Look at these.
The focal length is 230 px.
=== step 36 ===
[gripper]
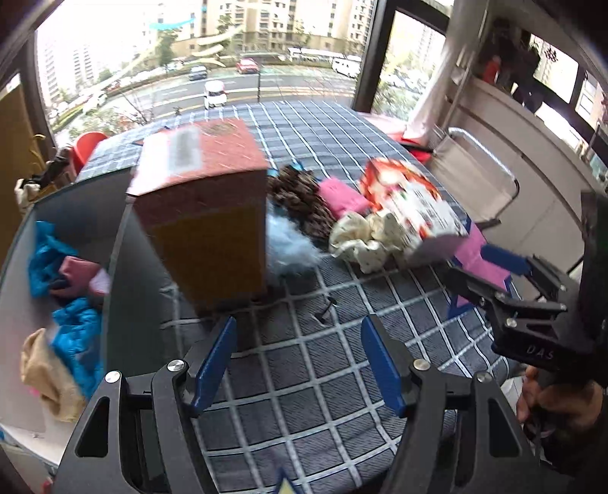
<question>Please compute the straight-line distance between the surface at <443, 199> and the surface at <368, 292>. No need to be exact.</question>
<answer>roughly 17 centimetres</answer>
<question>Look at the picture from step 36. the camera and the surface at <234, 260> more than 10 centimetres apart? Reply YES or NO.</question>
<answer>YES</answer>
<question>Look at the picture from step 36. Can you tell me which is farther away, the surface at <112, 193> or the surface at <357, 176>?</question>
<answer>the surface at <357, 176></answer>
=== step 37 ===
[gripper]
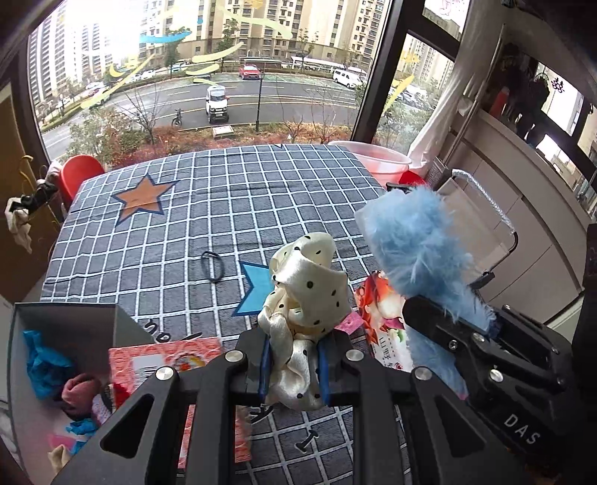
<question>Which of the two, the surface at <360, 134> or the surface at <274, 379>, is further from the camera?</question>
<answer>the surface at <360, 134></answer>
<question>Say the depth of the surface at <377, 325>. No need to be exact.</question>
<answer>roughly 25 centimetres</answer>
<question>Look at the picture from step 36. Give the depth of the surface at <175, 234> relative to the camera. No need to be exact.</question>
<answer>roughly 12 centimetres</answer>
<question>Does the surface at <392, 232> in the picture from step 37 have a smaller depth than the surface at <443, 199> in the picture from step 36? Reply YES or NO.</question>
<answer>YES</answer>
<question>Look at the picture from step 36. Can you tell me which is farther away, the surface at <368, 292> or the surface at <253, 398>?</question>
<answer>the surface at <368, 292></answer>
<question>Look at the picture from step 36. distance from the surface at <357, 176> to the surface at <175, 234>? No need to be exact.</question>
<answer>roughly 32 centimetres</answer>
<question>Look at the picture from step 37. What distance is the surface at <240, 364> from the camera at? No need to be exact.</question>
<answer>roughly 7 centimetres</answer>
